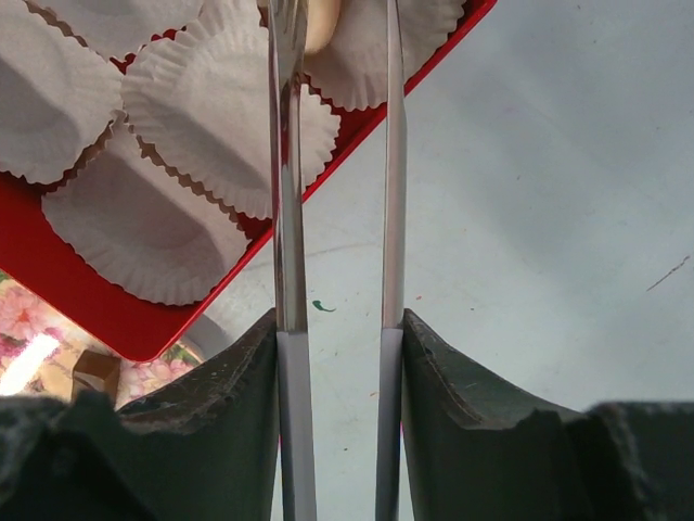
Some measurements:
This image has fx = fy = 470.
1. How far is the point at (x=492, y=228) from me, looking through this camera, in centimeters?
23.3 cm.
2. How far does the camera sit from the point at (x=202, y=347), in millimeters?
255 mm.
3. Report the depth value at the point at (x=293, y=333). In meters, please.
0.126 m.
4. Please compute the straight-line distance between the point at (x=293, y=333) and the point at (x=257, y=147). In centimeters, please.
11.4 cm.
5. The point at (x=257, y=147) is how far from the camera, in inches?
8.3 in.
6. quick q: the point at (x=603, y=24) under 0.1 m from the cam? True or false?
False.
